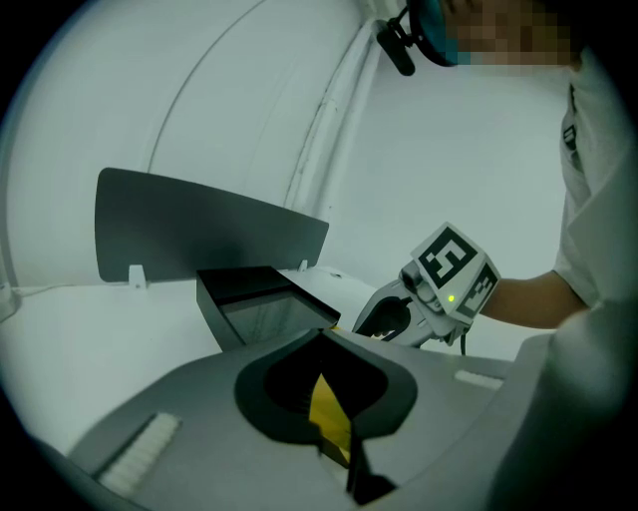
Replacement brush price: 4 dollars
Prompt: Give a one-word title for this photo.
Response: Grippers

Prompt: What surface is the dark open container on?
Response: A white tabletop

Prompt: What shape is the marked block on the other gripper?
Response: It is shaped like a cube.

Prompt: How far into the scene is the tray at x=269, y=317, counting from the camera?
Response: roughly 24.9 cm

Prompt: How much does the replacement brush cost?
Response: 4 dollars

